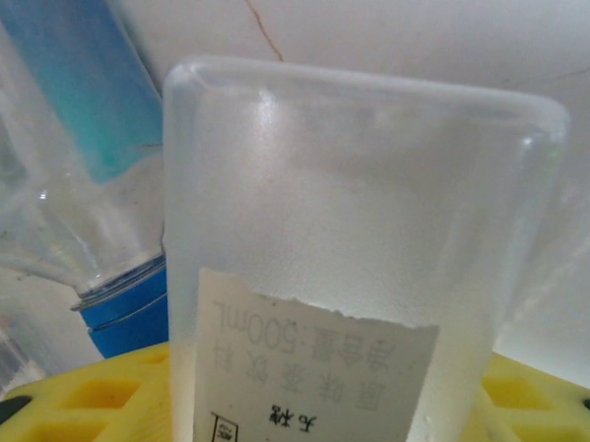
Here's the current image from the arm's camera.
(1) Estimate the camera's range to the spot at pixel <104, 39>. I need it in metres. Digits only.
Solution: 0.11
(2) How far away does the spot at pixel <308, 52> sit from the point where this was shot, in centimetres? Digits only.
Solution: 10
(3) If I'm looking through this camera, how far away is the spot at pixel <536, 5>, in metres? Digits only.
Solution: 0.08
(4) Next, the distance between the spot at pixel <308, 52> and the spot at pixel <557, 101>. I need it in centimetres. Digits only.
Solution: 6
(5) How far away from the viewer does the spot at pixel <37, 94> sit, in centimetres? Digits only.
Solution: 13
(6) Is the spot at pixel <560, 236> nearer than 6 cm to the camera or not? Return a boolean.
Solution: False
